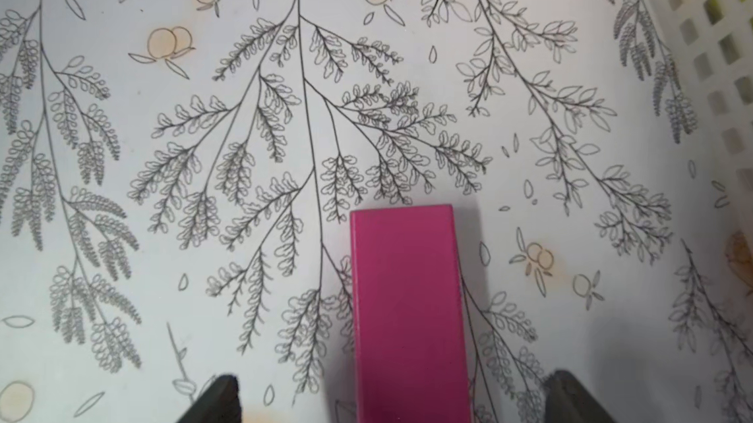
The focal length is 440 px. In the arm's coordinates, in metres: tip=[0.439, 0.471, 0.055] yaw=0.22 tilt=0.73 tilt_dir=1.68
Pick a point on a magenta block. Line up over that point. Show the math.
Magenta block: pixel (411, 342)
Where the gripper would land: (383, 377)
Gap right in the picture ≈ 0.008 m
Gap up in the picture ≈ 0.008 m
Picture right, in the arm's axes = (cos(yaw), sin(yaw)) = (cos(0.22), sin(0.22)) = (0.976, 0.218)
Picture up, in the arm's axes = (-sin(yaw), cos(yaw)) = (-0.218, 0.976)
Move = gap right * picture right + gap up * picture up = 0.008 * (0.976, 0.218) + 0.008 * (-0.218, 0.976) = (0.006, 0.010) m
Target = tip + move = (0.439, 0.471) + (0.006, 0.010) = (0.445, 0.481) m
Distance to move = sqrt(0.006^2 + 0.010^2) = 0.012 m
Lined up before moving (within 0.02 m)? 0.012 < 0.02, so yes
